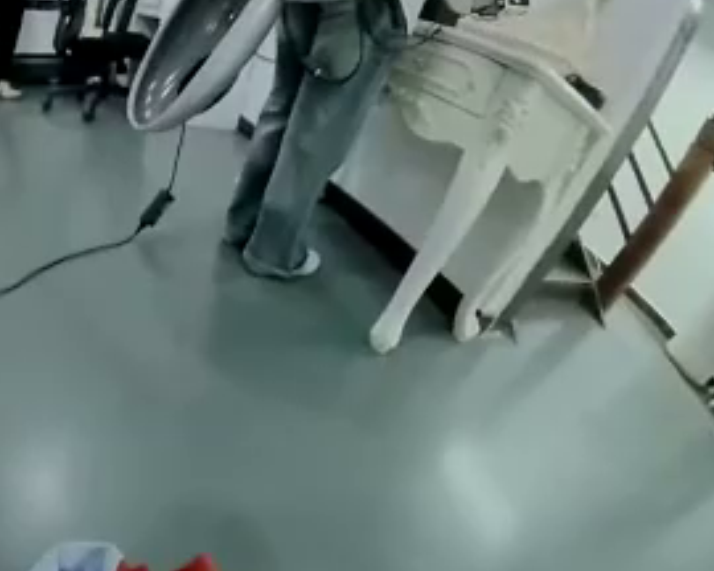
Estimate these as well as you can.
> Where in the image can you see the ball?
can't see any ball
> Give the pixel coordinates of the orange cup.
no orange cup in this image
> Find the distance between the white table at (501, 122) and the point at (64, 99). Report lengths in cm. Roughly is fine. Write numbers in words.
two hundred sixty centimetres
